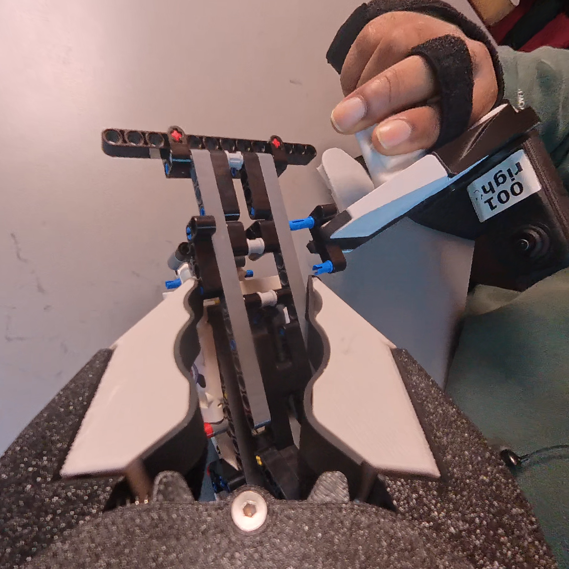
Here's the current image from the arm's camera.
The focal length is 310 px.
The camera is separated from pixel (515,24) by 0.81 meters.
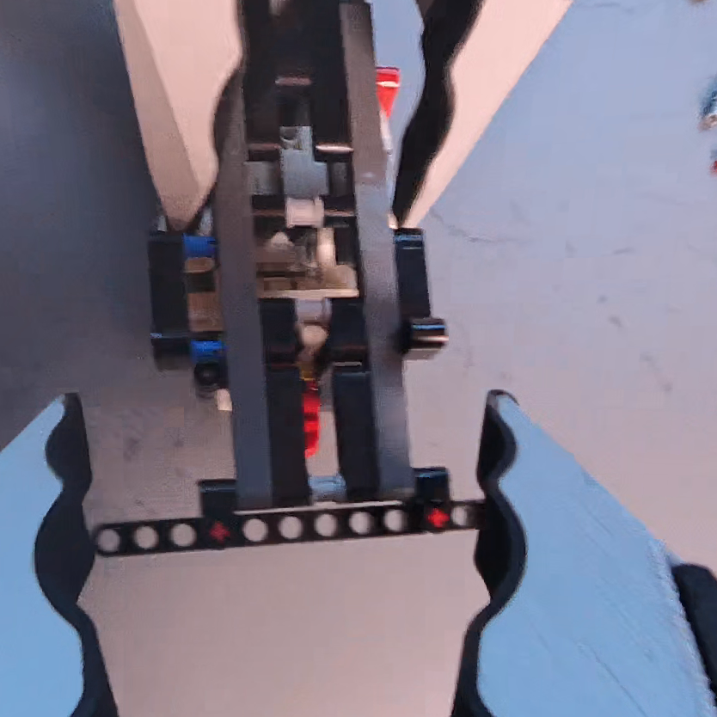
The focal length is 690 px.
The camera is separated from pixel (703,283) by 0.27 meters.
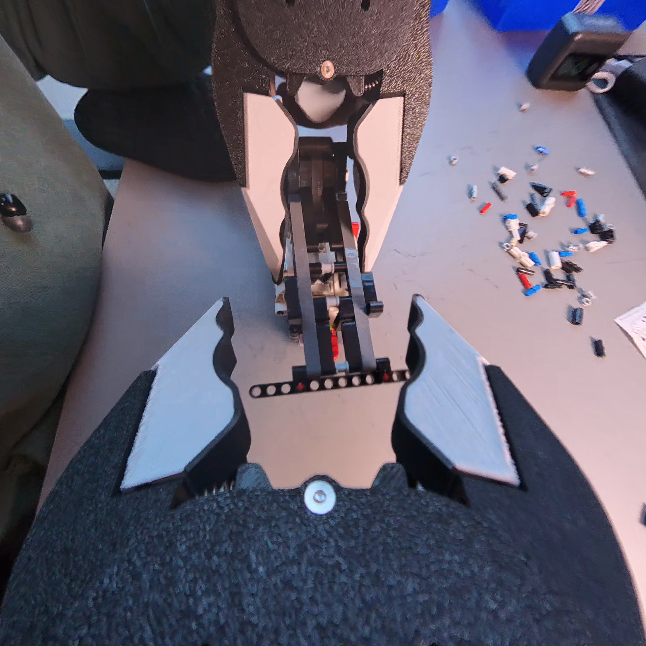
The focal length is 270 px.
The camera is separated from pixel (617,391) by 0.24 meters.
